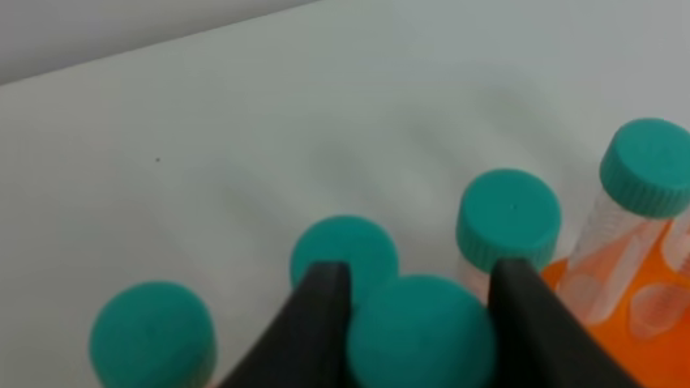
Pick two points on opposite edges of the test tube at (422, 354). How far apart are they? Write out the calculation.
Actual span ≈ 1.9 cm
Opposite edges: (347, 354), (495, 354)
Span in pixels = 495 − 347 = 148 px
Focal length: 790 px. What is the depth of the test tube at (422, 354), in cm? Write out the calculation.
Depth = focal length × actual span ÷ span in pixels = 790 × 1.9 ÷ 148 = 10.1 cm
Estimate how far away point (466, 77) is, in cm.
36.6
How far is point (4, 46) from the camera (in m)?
0.343
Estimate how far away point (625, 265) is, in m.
0.202
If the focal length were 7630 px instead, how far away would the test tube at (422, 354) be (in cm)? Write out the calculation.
Depth = focal length × actual span ÷ span in pixels = 7630 × 1.9 ÷ 148 = 98.0 cm
